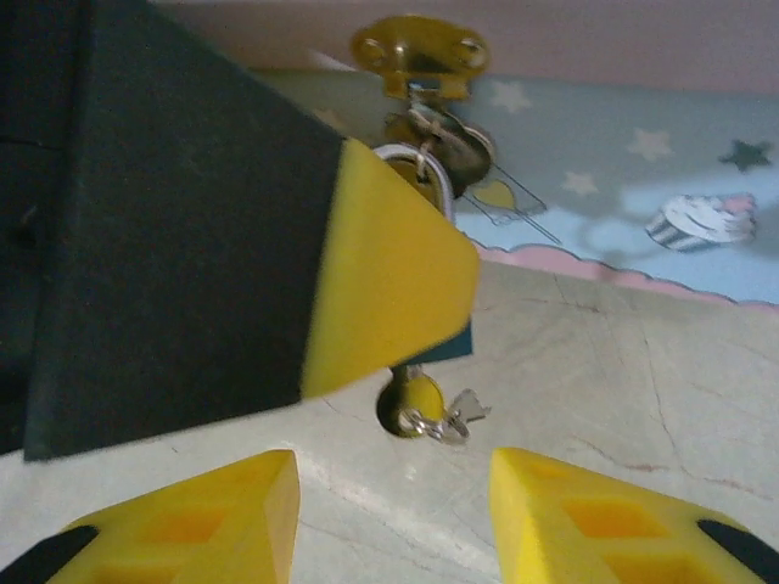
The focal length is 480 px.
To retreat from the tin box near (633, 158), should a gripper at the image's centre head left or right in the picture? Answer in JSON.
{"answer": "left"}

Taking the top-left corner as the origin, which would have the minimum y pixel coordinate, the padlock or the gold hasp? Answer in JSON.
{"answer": "the gold hasp"}

